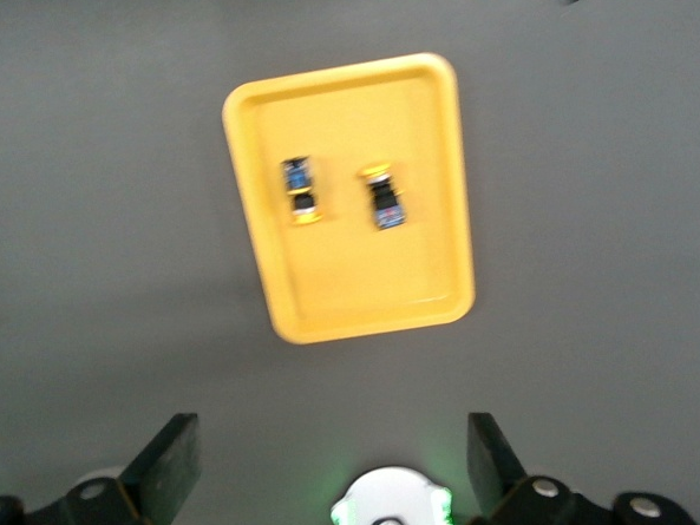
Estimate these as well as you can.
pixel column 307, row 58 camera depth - 21.0 inches
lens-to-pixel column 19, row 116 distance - 22.0 inches
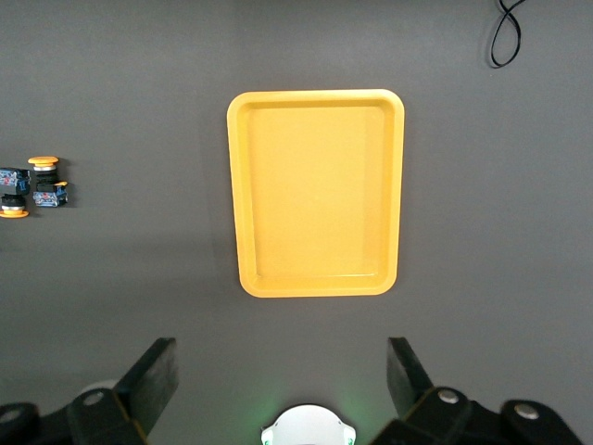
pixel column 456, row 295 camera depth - 25.4 inches
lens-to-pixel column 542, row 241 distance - 24.2 inches
